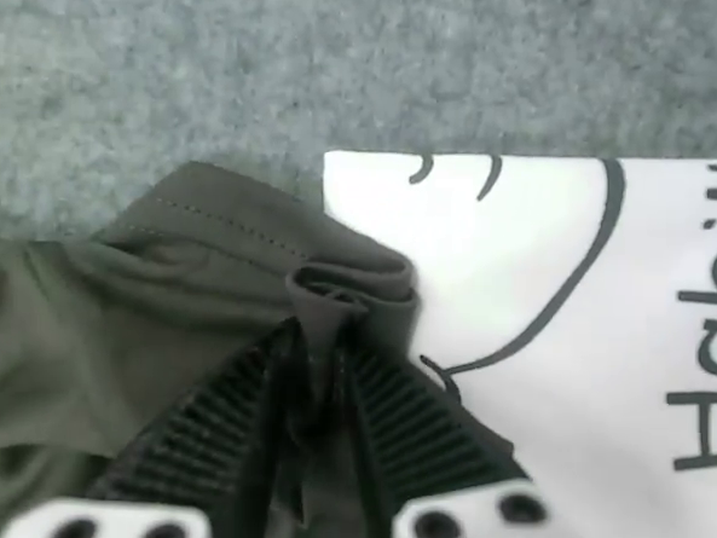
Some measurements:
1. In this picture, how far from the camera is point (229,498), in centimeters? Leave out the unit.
8.3
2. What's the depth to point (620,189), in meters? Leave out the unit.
0.112
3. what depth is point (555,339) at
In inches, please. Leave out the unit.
4.6
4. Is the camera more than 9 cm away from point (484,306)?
Yes.
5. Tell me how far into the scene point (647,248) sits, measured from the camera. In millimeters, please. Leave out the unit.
114
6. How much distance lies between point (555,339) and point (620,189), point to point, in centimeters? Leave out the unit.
3.3
